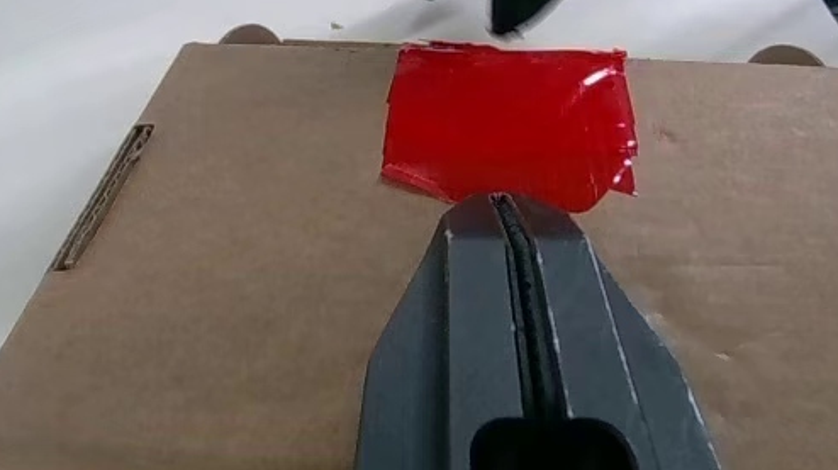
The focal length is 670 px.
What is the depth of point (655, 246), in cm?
10.7
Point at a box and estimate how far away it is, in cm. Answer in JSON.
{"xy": [165, 402], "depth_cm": 9.0}
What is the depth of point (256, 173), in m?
0.121
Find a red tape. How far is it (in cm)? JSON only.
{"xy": [486, 121], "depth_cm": 12.6}
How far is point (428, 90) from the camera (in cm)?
13.3
